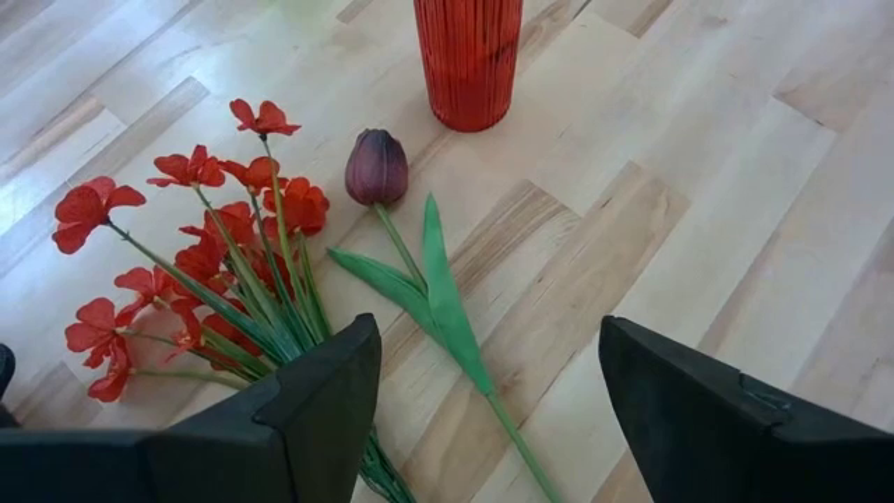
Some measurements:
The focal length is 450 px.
After rotating the image 180 degrees, does the thin green stem @ (380, 208) appear to the left of the red flower stem @ (210, 377)?
A) no B) yes
Answer: B
Is the red flower stem @ (210, 377)'s pixel column index in the image higher than the thin green stem @ (380, 208)'s?
A) no B) yes
Answer: A
